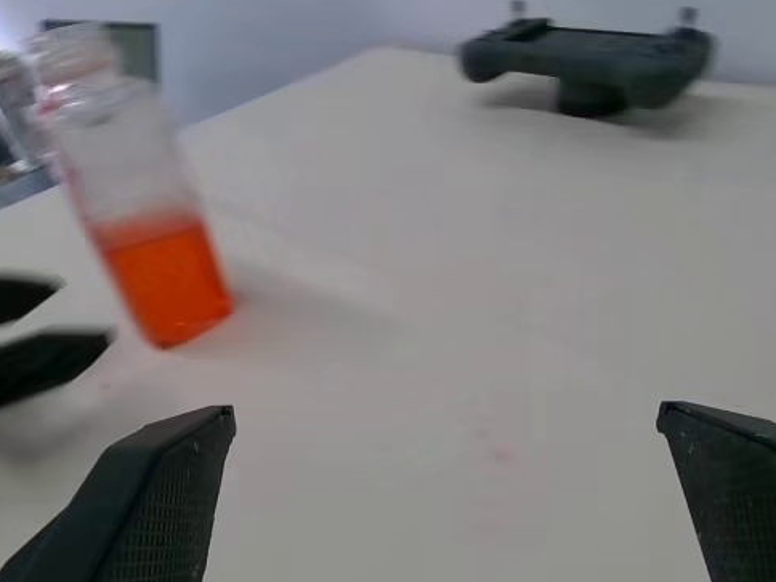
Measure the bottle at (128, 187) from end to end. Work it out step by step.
Real size: about 16.2 cm
Opposite edges: (69, 27), (185, 340)
Size in the image = sqrt((185 - 69)^2 + (340 - 27)^2) = 334 px
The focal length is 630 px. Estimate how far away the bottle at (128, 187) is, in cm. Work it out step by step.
Distance from the camera = focal length * real size / size in the image = 630 * 16.2 / 334 = 30.6 cm
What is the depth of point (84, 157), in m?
0.296
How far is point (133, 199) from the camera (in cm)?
31.7
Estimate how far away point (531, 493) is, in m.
0.237
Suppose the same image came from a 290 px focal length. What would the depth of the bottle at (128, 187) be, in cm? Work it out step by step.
Distance from the camera = focal length * real size / size in the image = 290 * 16.2 / 334 = 14.1 cm
